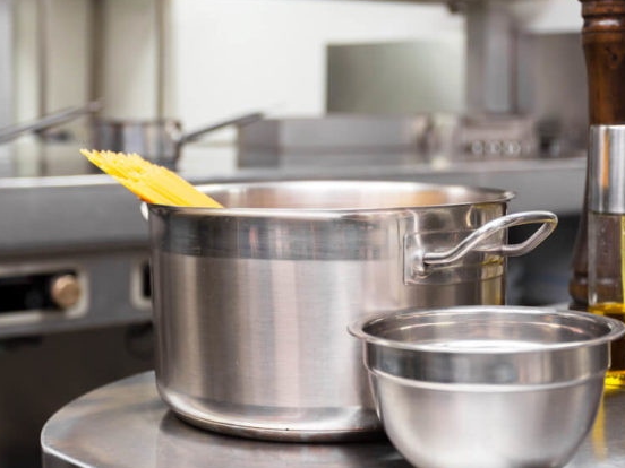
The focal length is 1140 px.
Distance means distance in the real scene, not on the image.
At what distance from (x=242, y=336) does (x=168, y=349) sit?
0.08 meters

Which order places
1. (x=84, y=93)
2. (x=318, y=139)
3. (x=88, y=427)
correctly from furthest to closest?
(x=84, y=93) > (x=318, y=139) > (x=88, y=427)

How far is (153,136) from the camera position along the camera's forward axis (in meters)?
2.40

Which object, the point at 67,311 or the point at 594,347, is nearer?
the point at 594,347

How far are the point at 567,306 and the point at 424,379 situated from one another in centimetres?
44

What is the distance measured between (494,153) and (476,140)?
8 cm

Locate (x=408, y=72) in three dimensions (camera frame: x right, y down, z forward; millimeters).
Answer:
(376, -635, 4466)

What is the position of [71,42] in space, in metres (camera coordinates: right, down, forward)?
(-1.33, -1.06, 6.32)

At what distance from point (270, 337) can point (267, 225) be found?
7 centimetres

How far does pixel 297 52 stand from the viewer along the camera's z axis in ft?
17.8

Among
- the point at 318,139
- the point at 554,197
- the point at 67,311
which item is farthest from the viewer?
the point at 318,139

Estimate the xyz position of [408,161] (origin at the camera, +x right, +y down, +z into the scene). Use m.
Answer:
(0.24, -0.18, 2.82)

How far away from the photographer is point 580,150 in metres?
3.62

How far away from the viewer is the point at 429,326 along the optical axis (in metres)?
0.68

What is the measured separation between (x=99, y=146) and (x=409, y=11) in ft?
8.51

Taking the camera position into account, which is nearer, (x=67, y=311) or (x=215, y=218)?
(x=215, y=218)

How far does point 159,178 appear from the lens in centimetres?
78

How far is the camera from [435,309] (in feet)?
2.25

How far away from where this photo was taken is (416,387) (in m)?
0.59

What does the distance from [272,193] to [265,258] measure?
215 mm

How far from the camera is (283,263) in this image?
68cm

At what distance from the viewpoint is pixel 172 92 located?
6.21 meters

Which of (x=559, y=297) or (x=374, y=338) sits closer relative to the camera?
(x=374, y=338)
